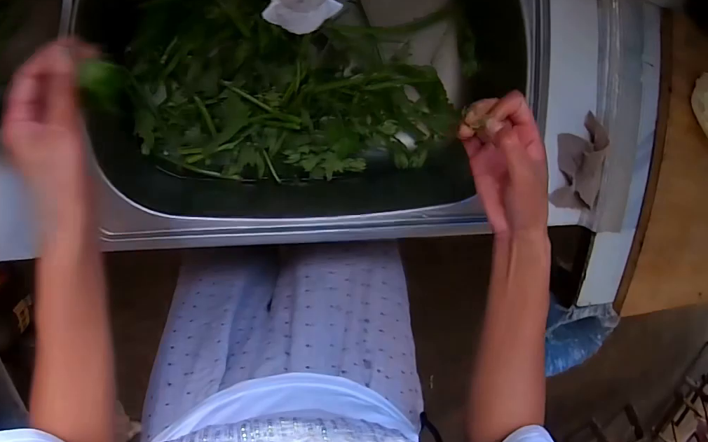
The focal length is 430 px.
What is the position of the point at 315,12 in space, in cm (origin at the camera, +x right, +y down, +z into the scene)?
(-1.4, -9.9, 18.9)

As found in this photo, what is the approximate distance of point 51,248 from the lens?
23.8 centimetres

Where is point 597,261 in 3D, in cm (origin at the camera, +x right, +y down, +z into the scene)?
(35.9, 4.8, 55.6)

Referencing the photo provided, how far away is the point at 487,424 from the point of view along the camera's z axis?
37.1 centimetres

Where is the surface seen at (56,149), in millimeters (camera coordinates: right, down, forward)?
(-188, -52, 229)

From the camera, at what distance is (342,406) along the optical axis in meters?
0.38

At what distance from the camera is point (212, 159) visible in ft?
1.71

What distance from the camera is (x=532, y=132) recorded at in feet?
1.13

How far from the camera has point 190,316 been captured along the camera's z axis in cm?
52.8

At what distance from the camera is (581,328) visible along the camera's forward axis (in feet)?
2.27

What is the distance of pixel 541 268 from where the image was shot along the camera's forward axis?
359 millimetres

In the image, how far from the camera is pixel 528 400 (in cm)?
37.2

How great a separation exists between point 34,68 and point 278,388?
343 mm

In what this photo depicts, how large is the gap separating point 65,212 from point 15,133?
0.07 m
